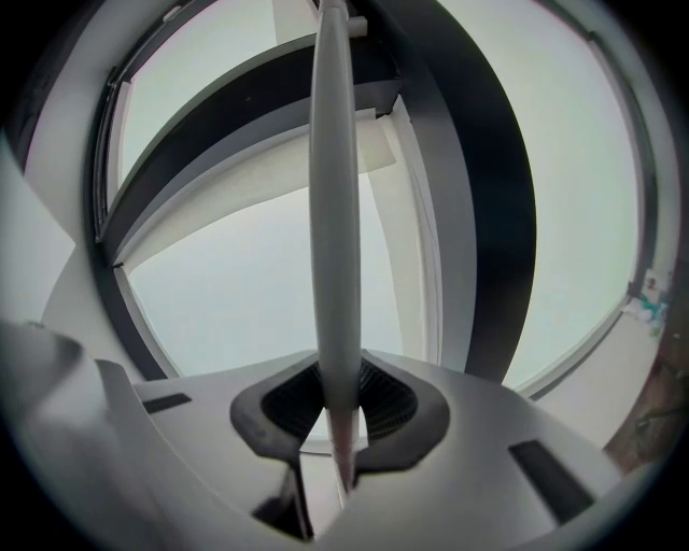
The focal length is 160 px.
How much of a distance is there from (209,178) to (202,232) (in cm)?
9.0

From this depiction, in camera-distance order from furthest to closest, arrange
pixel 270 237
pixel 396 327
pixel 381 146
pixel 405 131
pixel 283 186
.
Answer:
1. pixel 396 327
2. pixel 270 237
3. pixel 283 186
4. pixel 381 146
5. pixel 405 131

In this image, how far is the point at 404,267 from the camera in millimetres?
208

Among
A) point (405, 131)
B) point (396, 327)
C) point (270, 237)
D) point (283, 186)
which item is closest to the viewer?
point (405, 131)

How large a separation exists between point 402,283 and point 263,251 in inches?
7.87

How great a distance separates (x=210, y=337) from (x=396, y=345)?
0.389 meters

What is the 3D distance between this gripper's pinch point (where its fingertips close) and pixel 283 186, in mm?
195

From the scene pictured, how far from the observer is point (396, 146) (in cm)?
15.8

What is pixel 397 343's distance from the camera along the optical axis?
0.247 meters

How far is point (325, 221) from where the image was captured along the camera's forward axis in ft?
0.200

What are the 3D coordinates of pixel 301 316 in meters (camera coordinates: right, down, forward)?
(-0.068, 0.071, 0.248)

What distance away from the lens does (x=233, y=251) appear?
21.9cm

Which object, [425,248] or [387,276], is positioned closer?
[425,248]

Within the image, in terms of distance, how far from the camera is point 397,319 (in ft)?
0.766

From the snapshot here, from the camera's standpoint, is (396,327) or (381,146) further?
(396,327)

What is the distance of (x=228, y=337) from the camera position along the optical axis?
28.0 cm

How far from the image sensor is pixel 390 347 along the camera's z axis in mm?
250

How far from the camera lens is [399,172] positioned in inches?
6.67

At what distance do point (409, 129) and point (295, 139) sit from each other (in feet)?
0.422

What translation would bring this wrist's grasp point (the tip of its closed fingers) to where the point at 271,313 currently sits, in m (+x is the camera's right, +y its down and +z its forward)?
(-0.113, 0.015, 0.144)

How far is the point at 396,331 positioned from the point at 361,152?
256mm

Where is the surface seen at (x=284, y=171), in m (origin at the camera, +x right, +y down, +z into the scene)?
(-0.075, -0.127, 0.179)

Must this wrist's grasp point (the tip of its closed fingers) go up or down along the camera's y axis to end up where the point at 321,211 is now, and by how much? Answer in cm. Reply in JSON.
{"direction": "up", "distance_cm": 7.7}

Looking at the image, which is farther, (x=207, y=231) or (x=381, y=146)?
(x=207, y=231)

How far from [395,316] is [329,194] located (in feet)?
0.706

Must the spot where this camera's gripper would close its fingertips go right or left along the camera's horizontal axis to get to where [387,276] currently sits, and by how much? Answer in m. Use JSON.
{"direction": "right", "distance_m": 0.064}

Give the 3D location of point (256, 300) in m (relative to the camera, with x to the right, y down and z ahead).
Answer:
(-0.144, 0.047, 0.245)
